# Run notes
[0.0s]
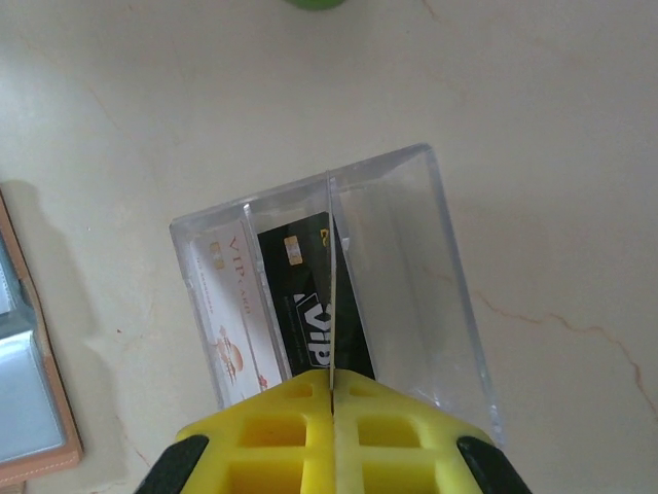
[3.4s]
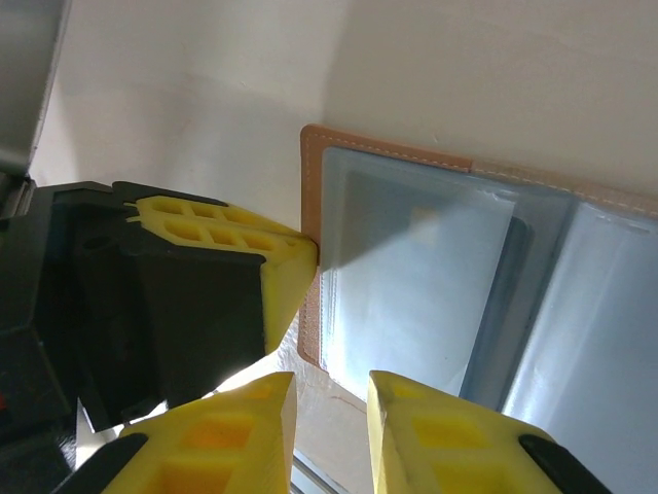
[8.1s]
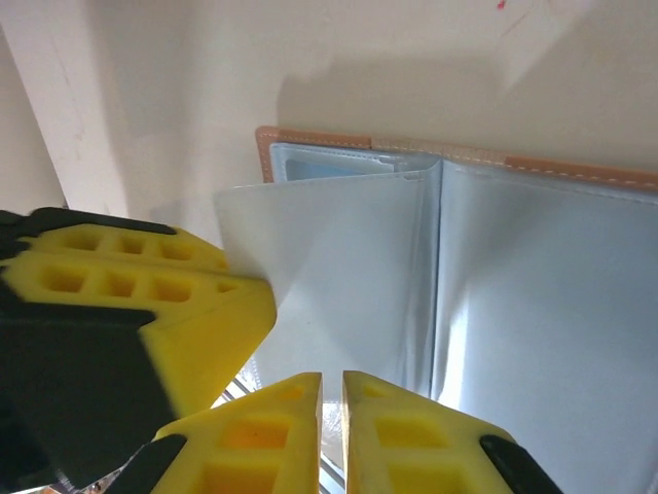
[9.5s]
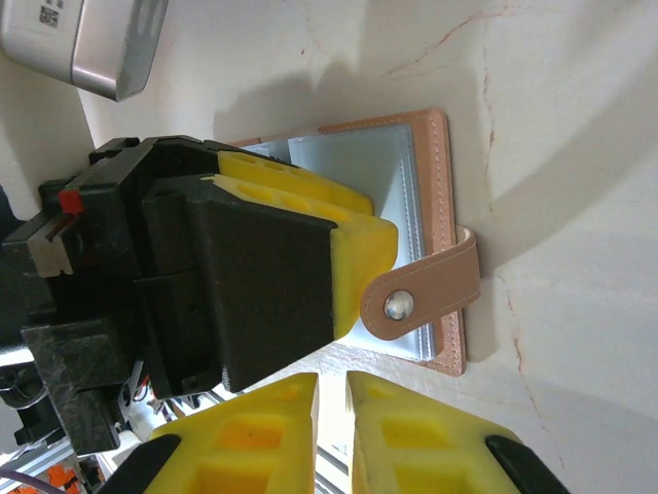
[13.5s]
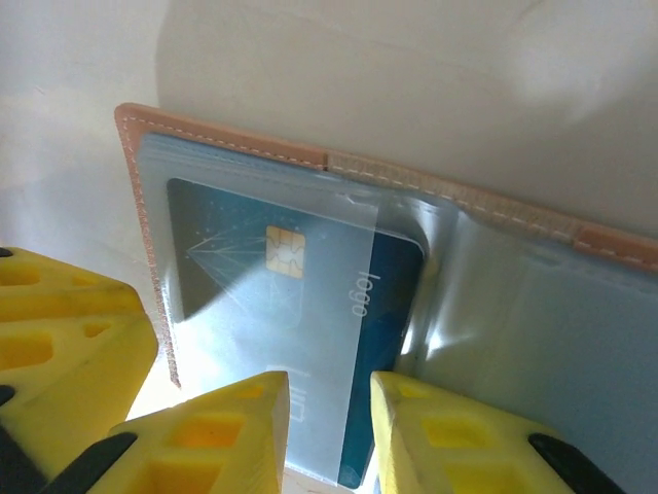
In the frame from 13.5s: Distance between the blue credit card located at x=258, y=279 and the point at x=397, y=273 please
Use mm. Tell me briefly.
Looks like 32 millimetres.
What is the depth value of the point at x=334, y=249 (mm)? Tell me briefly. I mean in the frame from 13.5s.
Close to 77 millimetres.
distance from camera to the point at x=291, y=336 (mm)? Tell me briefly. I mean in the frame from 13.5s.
It's 93 millimetres away.
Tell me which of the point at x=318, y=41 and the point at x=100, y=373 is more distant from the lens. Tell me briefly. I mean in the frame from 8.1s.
The point at x=318, y=41 is further.
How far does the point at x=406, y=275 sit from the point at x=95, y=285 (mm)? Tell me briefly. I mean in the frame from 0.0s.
Just about 159 millimetres.
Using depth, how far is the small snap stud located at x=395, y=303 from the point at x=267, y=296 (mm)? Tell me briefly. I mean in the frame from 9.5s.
Looks like 38 millimetres.
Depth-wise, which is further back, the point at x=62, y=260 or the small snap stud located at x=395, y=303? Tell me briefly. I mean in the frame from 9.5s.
The small snap stud located at x=395, y=303 is further.
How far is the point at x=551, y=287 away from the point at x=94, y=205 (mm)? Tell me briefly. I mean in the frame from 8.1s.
Roughly 481 millimetres in a straight line.
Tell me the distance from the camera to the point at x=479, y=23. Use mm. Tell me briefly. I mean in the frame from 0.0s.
Estimated at 183 millimetres.
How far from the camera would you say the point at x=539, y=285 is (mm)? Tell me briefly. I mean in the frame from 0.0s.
186 millimetres, roughly.
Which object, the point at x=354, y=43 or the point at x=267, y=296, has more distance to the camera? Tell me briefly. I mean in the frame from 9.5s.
The point at x=354, y=43, by depth.
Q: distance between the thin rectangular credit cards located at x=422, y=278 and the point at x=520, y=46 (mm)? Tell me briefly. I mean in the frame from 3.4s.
Just about 64 millimetres.
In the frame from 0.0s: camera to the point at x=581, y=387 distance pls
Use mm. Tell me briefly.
About 186 millimetres from the camera.
